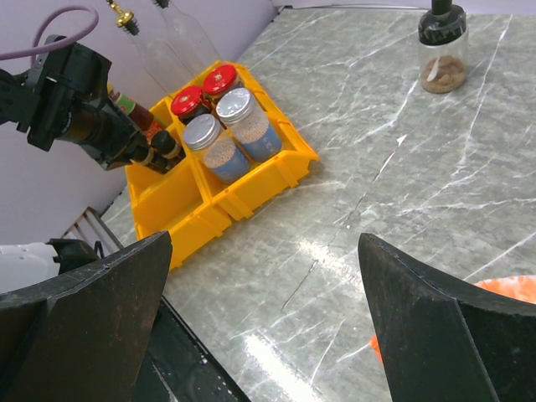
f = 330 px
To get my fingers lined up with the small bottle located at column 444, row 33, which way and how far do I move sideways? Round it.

Should be 0.23 meters to the right.

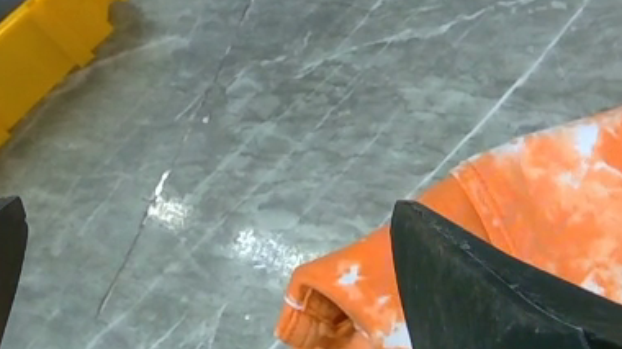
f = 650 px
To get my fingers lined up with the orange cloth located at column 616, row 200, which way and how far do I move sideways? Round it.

Should be 0.18 meters to the right.

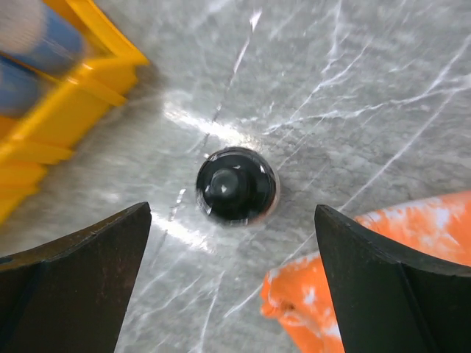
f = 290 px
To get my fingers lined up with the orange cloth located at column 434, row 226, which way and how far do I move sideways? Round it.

Should be 0.17 meters to the right.

